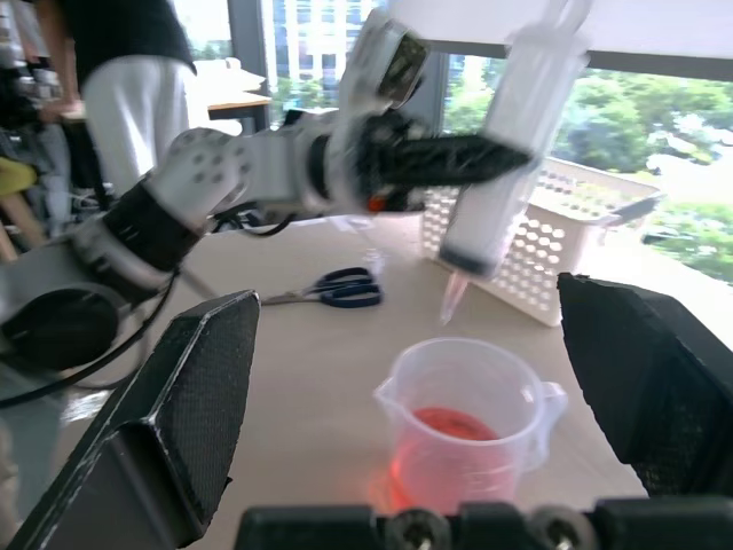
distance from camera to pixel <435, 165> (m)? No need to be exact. 0.26 meters
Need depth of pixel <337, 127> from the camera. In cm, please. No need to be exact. 29 centimeters
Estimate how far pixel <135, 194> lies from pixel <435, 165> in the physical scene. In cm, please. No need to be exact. 19 centimeters
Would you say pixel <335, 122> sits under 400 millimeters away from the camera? yes
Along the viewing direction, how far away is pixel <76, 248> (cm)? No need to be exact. 29 centimeters
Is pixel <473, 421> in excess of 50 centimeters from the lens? no
